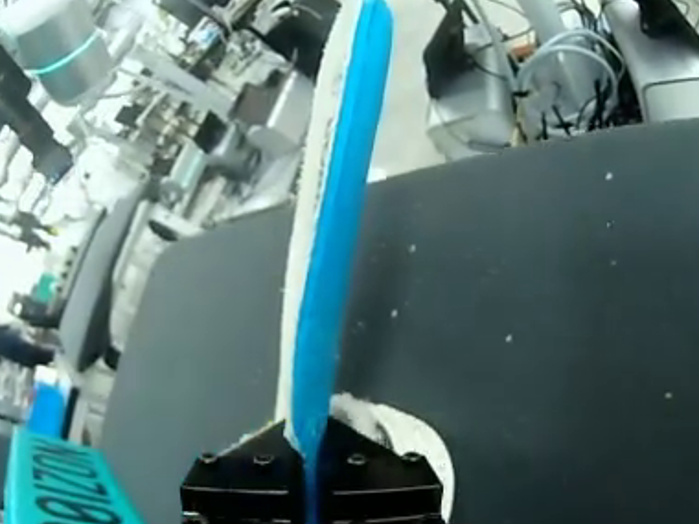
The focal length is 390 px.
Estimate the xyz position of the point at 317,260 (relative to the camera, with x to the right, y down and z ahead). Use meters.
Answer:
(-0.007, 0.000, 0.083)

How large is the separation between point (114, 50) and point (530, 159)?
190.1cm

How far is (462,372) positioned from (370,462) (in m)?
0.115

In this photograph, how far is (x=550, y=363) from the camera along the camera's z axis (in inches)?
6.10

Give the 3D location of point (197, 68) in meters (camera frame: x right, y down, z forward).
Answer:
(-0.901, -1.210, 2.060)

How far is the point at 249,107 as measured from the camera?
1.810 metres

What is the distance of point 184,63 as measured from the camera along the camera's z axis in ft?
6.806

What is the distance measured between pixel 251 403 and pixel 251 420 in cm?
1.4

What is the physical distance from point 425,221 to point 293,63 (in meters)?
2.083

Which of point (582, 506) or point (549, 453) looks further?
point (549, 453)

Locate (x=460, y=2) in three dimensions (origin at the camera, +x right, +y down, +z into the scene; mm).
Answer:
(341, -751, 915)

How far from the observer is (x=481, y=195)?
0.223m

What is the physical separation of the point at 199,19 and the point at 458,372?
2369 mm

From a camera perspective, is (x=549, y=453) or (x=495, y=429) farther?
(x=495, y=429)

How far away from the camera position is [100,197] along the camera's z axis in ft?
13.670

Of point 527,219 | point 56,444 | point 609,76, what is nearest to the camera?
point 527,219

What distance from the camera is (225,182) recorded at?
247.0 centimetres

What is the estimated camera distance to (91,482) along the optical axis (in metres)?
0.357

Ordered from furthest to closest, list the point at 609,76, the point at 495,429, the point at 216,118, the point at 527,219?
the point at 216,118 → the point at 609,76 → the point at 527,219 → the point at 495,429

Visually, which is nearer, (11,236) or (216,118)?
(11,236)

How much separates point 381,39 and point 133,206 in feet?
4.245

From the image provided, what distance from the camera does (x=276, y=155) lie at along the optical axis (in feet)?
6.585

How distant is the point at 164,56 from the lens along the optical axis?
66.32 inches
